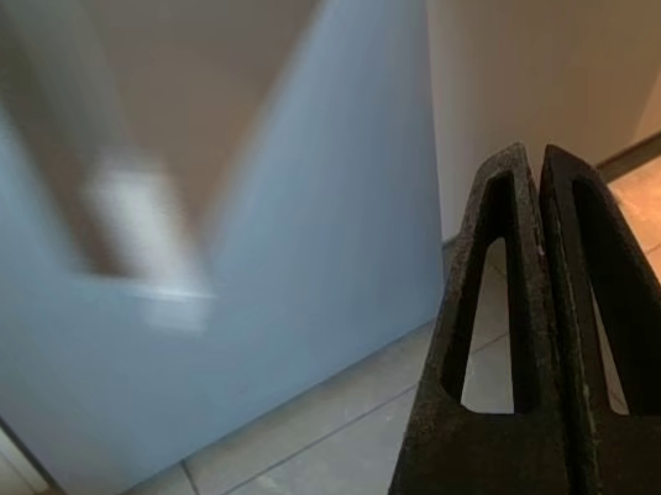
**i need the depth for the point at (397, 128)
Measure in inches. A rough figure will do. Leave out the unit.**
40

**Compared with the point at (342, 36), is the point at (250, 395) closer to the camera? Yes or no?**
no

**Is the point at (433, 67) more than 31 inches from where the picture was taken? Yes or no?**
yes

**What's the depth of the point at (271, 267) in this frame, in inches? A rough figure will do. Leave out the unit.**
42

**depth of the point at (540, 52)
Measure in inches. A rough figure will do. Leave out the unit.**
46

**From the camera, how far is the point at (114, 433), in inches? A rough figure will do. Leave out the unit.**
44

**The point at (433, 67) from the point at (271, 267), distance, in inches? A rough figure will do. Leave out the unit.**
14

